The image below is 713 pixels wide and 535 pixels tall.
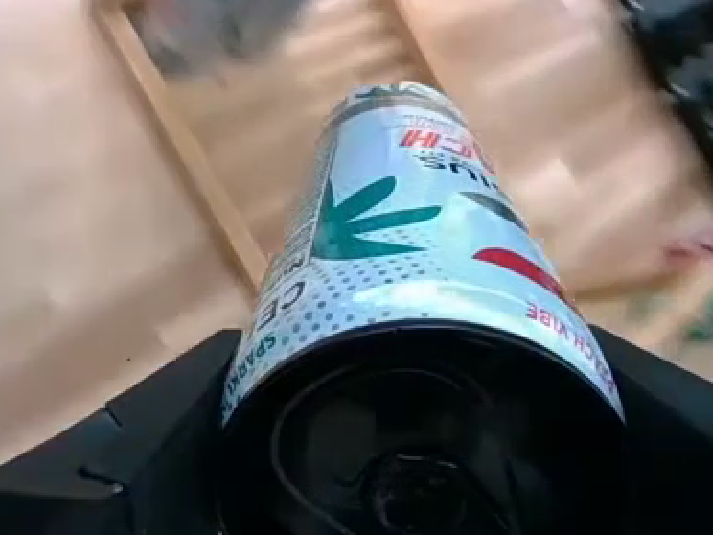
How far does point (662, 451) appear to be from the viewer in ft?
0.251

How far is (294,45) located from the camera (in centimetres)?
51.4

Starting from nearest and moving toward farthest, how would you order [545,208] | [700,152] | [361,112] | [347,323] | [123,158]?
1. [347,323]
2. [361,112]
3. [123,158]
4. [545,208]
5. [700,152]

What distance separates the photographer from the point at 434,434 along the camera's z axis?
0.082 meters

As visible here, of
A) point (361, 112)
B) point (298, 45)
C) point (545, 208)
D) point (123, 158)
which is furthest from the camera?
point (545, 208)

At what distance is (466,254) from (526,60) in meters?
0.613

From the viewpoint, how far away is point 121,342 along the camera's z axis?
0.413 meters

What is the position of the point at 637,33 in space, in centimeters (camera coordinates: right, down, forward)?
(33.5, -27.9, 73.3)

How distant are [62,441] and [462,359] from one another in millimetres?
47

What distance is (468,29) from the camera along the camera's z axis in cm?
61.0

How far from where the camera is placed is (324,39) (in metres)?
0.529

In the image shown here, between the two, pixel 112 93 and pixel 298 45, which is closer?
pixel 112 93

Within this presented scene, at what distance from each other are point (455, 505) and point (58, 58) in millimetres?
443

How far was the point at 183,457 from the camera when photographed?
0.075 meters

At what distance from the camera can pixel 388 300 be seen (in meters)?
0.079

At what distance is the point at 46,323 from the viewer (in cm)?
39.4

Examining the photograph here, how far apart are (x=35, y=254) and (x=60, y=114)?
99 millimetres

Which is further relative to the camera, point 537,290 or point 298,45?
point 298,45

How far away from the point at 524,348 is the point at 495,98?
0.576 metres

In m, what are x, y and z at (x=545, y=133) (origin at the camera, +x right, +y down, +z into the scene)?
(0.193, -0.138, 0.635)

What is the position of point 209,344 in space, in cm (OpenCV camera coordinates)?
(-2.3, 1.2, 9.7)

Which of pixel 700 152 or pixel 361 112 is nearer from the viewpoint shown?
pixel 361 112

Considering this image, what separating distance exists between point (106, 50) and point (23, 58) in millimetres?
55
